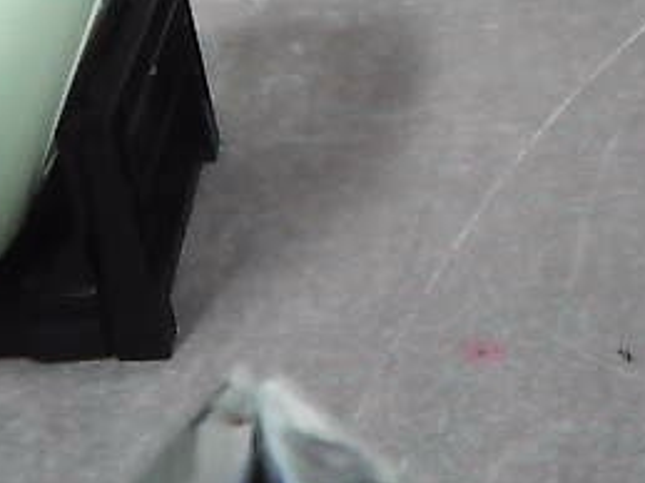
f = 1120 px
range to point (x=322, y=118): 41.9 centimeters
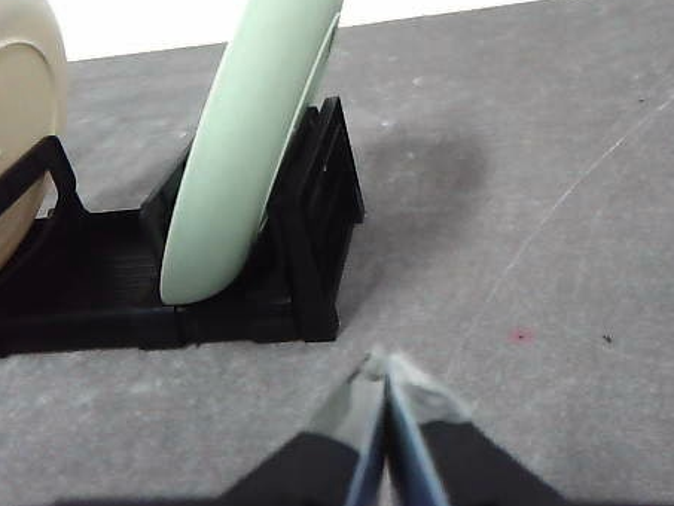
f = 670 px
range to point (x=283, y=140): 26.1 centimeters
